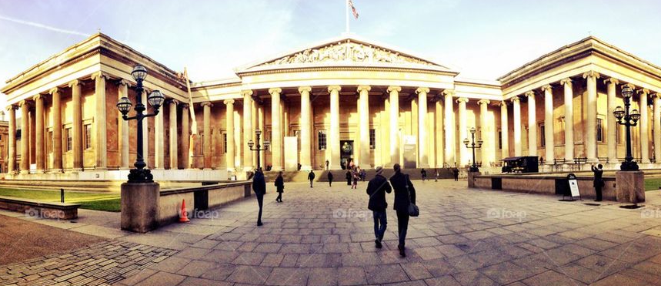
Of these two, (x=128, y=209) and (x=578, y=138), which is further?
(x=578, y=138)

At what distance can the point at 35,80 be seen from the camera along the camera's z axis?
32601 mm

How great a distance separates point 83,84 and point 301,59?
22233 millimetres

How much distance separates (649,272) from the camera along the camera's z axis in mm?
3855

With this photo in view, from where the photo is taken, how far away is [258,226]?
7.39 metres

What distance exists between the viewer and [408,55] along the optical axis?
34.7 meters

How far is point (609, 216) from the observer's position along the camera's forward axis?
7.74 meters

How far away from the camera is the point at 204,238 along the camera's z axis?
245 inches

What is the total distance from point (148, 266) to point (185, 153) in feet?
126

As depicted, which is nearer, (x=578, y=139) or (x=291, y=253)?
(x=291, y=253)

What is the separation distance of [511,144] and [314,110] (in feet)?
98.6

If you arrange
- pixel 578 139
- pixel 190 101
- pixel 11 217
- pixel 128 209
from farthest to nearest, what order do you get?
pixel 190 101
pixel 578 139
pixel 11 217
pixel 128 209

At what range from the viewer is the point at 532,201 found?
10983mm

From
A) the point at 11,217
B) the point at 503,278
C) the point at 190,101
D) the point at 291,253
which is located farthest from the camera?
the point at 190,101

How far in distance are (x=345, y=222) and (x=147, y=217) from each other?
4876 mm

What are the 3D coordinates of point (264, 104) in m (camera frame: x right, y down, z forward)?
(-9.24, -5.40, 39.62)

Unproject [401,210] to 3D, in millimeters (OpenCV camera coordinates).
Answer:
(1287, 1213, 5050)

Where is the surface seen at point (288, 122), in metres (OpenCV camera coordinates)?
(-5.80, -2.81, 39.58)

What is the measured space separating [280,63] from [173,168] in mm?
18790

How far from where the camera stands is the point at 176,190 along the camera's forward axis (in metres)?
8.22

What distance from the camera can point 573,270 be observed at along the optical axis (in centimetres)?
402

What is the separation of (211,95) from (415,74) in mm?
27055

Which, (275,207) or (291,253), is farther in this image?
(275,207)
